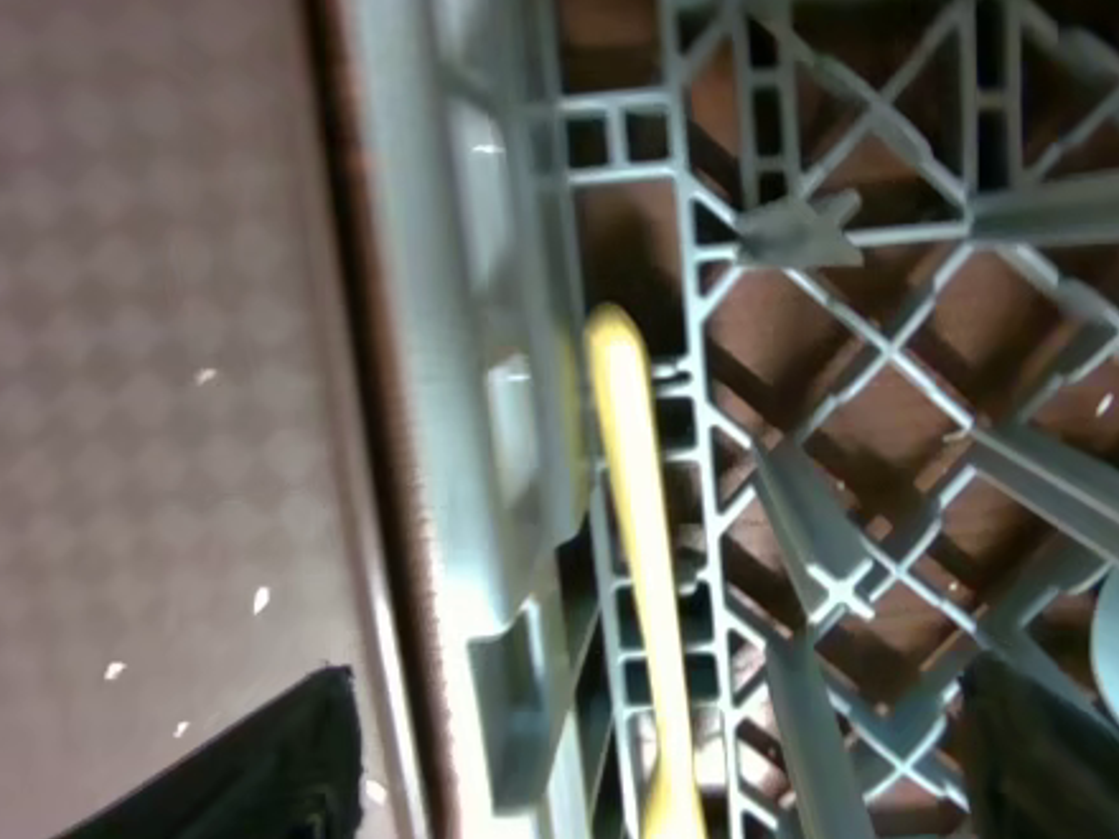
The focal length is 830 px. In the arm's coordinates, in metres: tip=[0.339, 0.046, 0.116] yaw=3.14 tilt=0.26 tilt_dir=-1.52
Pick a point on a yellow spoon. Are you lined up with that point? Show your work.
Yellow spoon: pixel (619, 369)
Where the gripper would land: (651, 512)
Error right in the image ~ -0.007 m
Error up in the image ~ 0.034 m
Image right, in the arm's axes = (cos(yaw), sin(yaw)) = (cos(3.14), sin(3.14)) = (-1.000, 0.002)
Image up, in the arm's axes = (-sin(yaw), cos(yaw)) = (-0.002, -1.000)
Move = error right * image right + error up * image up = -0.007 * (-1.000, 0.002) + 0.034 * (-0.002, -1.000) = (0.007, -0.034) m
New position = tip + move = (0.339, 0.046) + (0.007, -0.034) = (0.346, 0.012) m
Distance to move = sqrt(0.007**2 + (-0.034)**2) = 0.035 m
Lined up (within 0.02 m)? 0.035 >= 0.02, so no
